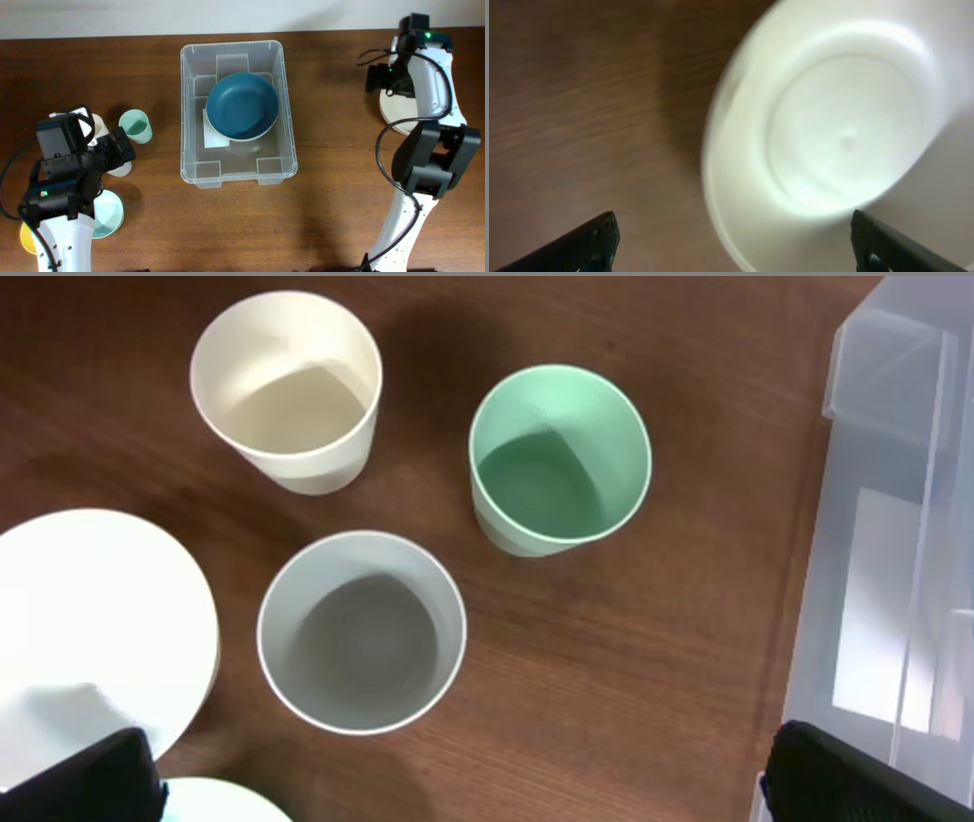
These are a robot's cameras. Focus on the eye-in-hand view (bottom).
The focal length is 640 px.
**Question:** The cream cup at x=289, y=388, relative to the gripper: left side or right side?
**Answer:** The answer is left.

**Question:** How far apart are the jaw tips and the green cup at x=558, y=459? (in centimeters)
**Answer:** The green cup at x=558, y=459 is 26.2 cm away.

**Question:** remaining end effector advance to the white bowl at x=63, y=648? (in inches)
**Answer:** Close to 7.1 in.

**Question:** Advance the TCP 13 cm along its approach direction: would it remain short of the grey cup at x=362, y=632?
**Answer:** yes

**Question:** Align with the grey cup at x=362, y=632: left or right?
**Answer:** Easy: left.

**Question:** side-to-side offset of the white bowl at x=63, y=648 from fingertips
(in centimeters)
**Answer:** Approximately 19.8 cm to the left.

